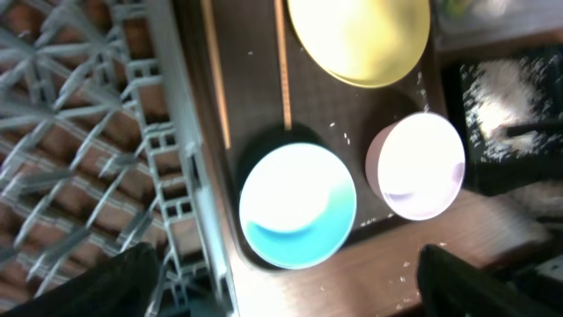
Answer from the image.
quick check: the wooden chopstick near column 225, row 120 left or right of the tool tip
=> From what I can see, left.
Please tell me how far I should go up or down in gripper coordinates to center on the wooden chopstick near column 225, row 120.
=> Go 2.2 centimeters down.
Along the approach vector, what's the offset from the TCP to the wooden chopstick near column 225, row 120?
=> Looks like 21.2 centimeters.
